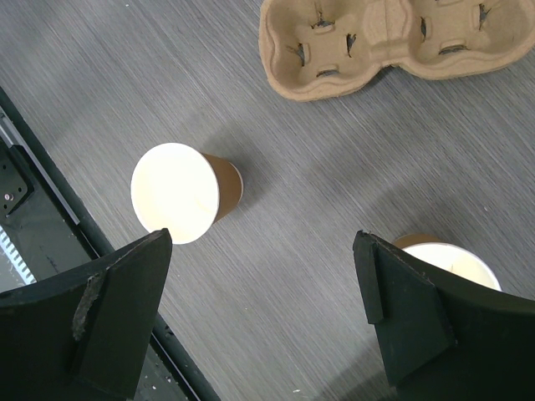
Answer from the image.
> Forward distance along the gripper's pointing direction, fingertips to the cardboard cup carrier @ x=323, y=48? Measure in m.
0.232 m
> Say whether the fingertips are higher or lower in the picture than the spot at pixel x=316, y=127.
Lower
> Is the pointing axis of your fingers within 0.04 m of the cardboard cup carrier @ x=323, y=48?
No
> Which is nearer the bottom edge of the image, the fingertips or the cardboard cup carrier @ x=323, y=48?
The fingertips
